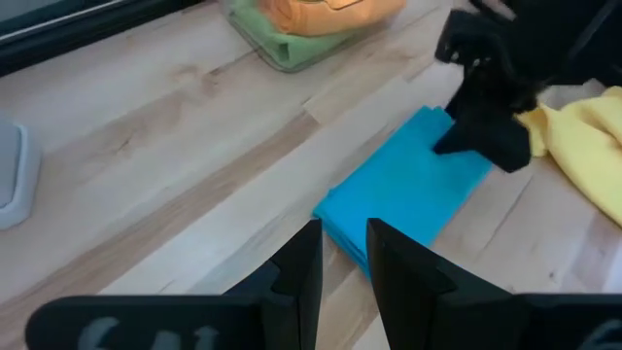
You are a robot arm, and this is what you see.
**Question:** Along the viewing direction, how far away is the surface at (343, 88)?
**Answer:** It's 391 millimeters away.

**Question:** Find the real distance, not the image one, between the surface at (92, 242) and the surface at (370, 93).
**Answer:** Looks like 333 millimeters.

**Question:** What is the depth value of the surface at (371, 118)?
**Answer:** The surface at (371, 118) sits about 383 millimeters away.

**Question:** What distance is the surface at (92, 242) from the camera at?
**Answer:** It's about 257 millimeters away.

**Question:** In terms of distance from the camera, does the surface at (370, 93) exceed the surface at (489, 152)? Answer yes or no.
**Answer:** Yes

